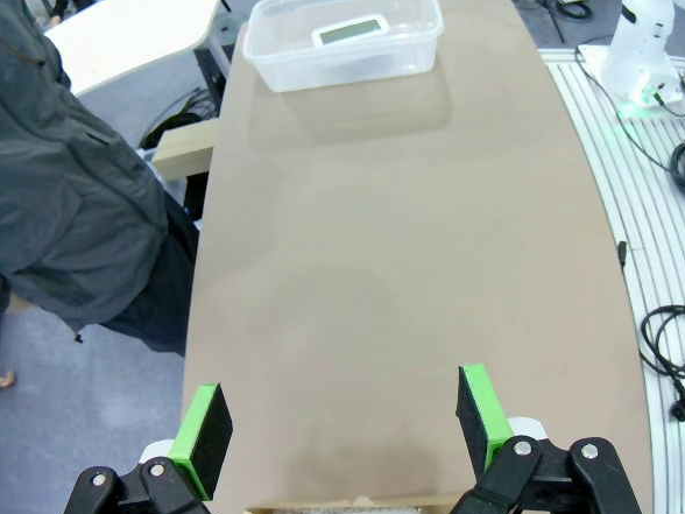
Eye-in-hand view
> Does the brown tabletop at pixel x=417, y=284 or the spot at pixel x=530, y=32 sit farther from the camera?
The spot at pixel x=530, y=32.
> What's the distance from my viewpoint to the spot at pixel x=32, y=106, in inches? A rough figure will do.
18 inches.
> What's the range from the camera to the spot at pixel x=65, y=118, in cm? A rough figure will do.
54 centimeters.
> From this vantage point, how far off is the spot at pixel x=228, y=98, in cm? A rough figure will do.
74 centimeters.
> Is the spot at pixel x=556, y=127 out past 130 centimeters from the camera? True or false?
False.
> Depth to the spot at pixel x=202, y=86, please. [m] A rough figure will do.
2.20 meters.
